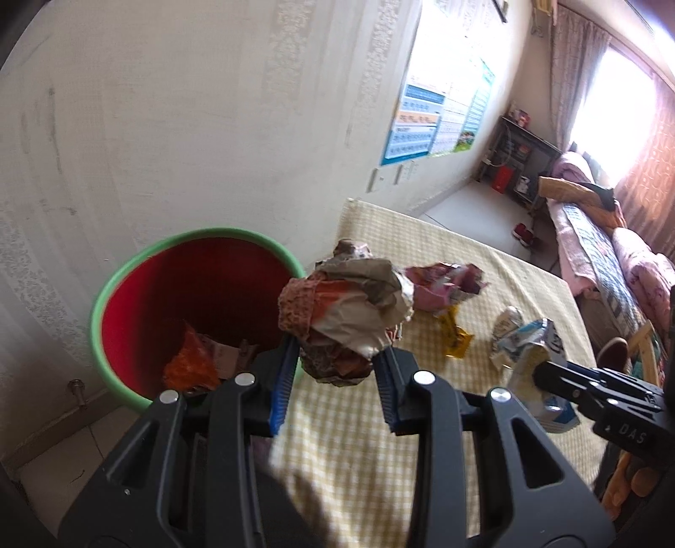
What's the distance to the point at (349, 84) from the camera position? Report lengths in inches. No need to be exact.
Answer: 19
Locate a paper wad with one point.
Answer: (346, 312)
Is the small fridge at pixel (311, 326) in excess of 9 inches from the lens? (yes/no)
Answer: Can't see any small fridge.
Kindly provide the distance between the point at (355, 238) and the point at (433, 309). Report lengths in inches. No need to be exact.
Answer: 6
